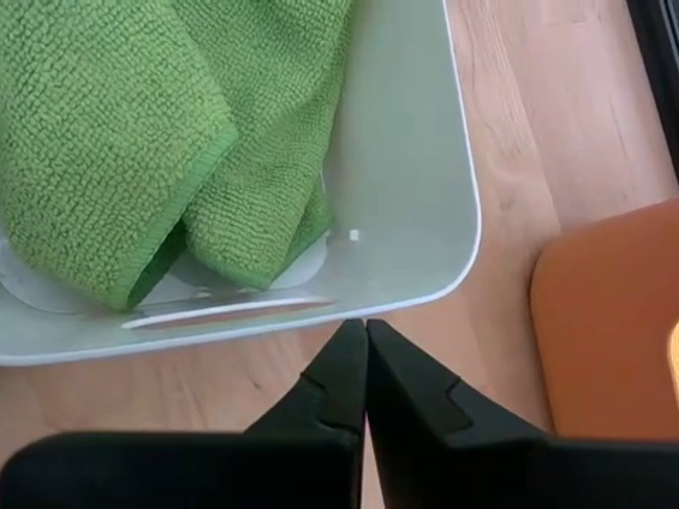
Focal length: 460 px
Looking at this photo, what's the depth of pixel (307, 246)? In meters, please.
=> 0.188 m
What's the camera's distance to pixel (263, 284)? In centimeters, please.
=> 15.7 cm
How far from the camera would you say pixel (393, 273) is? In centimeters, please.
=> 15.5 cm
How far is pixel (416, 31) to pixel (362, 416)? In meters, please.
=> 0.121 m
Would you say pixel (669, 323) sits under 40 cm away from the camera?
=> yep
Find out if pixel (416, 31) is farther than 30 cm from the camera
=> nope
